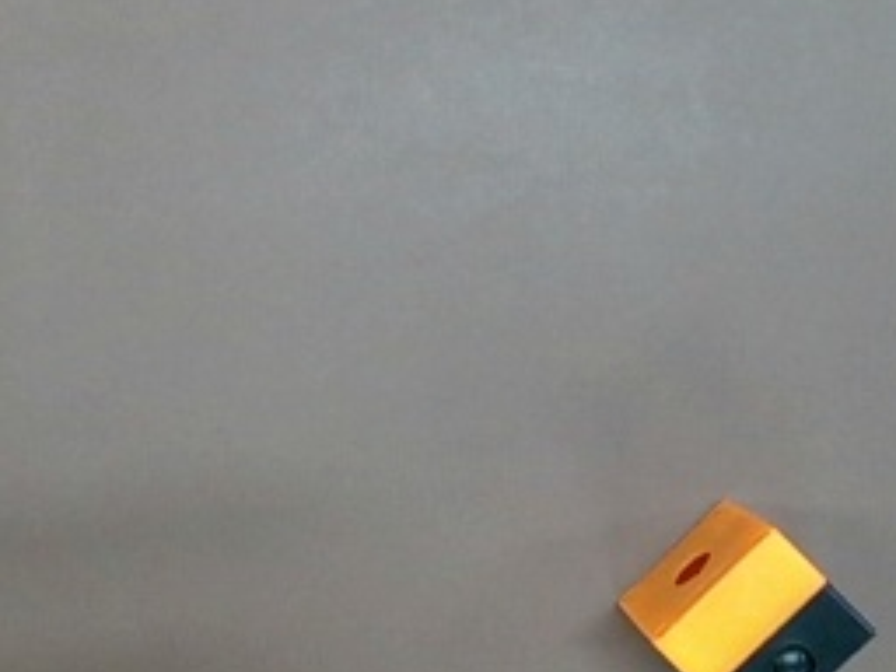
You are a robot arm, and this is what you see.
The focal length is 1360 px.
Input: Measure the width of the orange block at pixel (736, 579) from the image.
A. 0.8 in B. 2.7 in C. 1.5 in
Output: B
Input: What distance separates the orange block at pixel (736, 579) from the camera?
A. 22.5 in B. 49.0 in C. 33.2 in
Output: A
